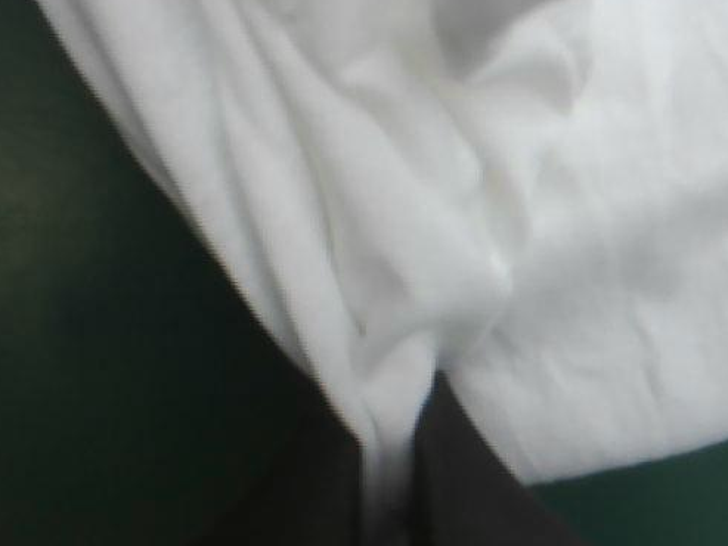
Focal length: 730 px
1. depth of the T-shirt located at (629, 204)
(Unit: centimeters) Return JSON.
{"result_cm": 10.3}
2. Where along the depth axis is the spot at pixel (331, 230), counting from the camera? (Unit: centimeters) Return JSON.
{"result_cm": 10.1}
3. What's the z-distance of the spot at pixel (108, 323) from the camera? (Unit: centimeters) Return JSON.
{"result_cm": 10.8}
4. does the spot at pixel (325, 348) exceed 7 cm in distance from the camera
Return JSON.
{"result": true}
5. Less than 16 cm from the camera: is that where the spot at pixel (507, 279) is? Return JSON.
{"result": true}
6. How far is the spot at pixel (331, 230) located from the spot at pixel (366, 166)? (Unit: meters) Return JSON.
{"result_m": 0.010}
